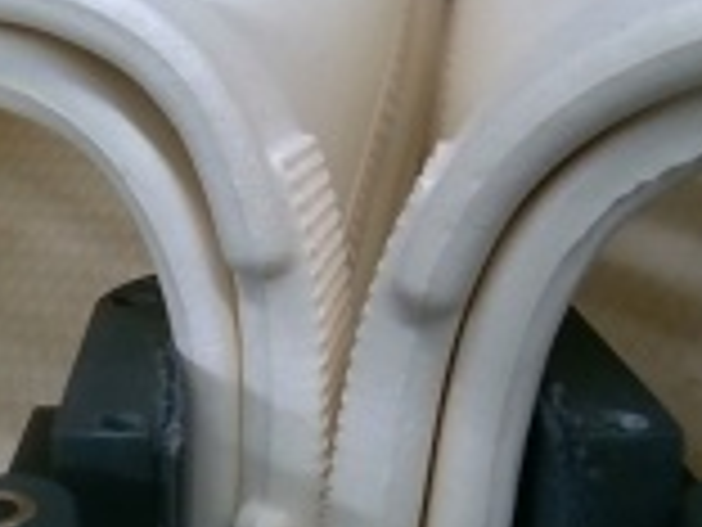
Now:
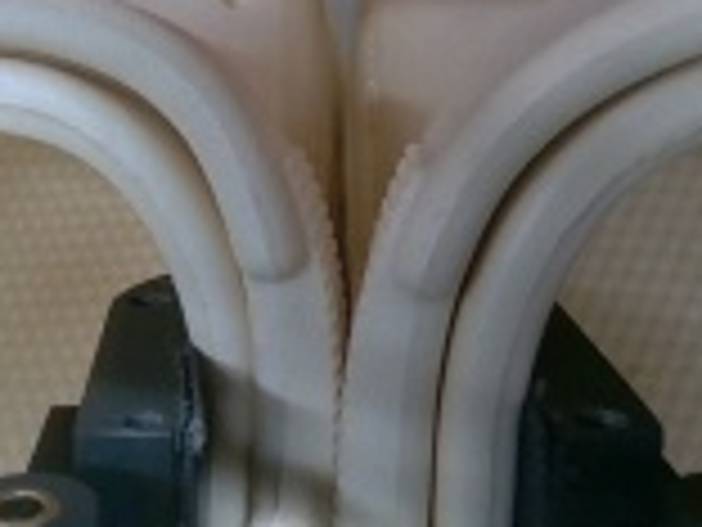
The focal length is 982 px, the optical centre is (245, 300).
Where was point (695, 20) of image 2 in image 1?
moved
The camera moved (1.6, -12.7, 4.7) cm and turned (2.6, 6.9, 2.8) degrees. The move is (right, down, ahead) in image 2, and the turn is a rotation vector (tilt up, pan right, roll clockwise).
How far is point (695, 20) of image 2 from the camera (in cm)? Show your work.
Match in image 1: it moved, so can't triangulate
Depth: about 6.7 cm
